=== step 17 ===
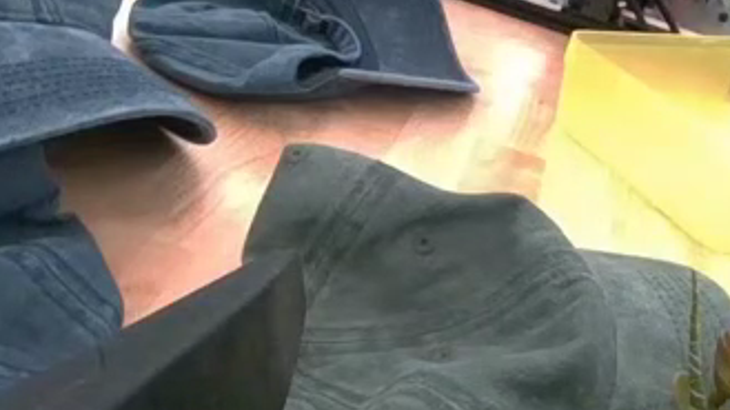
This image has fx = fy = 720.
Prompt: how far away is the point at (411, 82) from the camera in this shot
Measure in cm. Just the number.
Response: 47.1

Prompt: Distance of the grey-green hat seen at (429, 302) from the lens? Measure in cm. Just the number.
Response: 26.4

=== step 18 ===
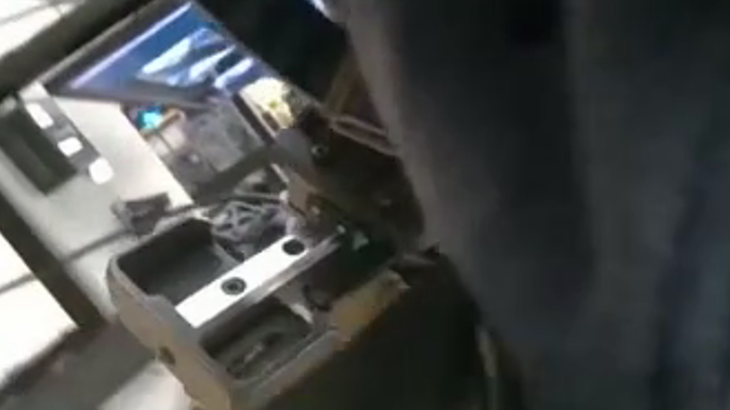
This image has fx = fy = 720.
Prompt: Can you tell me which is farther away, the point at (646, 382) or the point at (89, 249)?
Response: point at (89, 249)

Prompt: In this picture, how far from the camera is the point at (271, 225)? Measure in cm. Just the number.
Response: 21.4

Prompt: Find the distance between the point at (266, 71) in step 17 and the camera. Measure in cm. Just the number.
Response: 42.4

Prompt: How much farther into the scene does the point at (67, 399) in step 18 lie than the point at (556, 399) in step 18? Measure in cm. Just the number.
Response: 50.4

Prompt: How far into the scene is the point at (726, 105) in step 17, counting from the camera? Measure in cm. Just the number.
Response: 62.5

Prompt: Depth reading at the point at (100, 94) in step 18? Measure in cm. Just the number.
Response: 102.8

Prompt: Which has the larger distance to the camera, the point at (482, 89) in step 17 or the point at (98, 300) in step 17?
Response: point at (482, 89) in step 17

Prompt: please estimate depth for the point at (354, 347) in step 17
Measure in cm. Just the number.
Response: 25.4

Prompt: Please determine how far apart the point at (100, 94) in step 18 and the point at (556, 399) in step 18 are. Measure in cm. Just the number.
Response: 104.0

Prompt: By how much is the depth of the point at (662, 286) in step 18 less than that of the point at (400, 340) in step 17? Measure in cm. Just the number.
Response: 19.4

